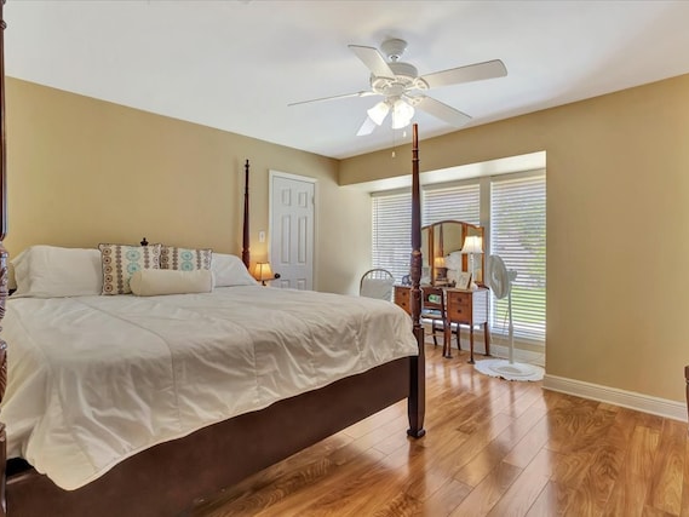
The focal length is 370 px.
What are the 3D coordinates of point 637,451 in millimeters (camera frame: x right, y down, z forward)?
(1648, 1082, 2023)

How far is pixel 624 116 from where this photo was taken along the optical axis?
2.69 m

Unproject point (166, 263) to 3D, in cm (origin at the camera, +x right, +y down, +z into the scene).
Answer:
(-143, 4, 300)

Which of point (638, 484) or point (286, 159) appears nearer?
point (638, 484)

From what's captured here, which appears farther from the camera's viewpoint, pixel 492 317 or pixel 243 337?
pixel 492 317

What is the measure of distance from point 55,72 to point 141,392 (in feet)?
8.76

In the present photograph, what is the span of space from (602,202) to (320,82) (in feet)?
7.68

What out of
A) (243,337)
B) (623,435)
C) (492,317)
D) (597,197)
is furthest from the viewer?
(492,317)

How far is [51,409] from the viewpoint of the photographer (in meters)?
1.01

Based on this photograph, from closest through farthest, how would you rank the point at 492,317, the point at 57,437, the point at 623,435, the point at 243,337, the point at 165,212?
the point at 57,437 < the point at 243,337 < the point at 623,435 < the point at 165,212 < the point at 492,317

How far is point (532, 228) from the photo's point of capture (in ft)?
12.5

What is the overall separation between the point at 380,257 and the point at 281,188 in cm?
182

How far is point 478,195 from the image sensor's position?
13.9 feet

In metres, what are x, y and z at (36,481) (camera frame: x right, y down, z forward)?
(-0.83, 0.60, 1.01)

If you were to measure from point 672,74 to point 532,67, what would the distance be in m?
0.99

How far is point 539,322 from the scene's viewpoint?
3.75 meters

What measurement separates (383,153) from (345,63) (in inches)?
81.8

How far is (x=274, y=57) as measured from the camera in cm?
236

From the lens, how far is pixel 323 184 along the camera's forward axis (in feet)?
15.7

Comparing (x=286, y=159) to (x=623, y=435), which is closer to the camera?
(x=623, y=435)

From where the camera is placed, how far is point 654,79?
2521 millimetres

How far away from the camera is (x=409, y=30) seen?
206cm

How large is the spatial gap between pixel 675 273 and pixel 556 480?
1.74 metres
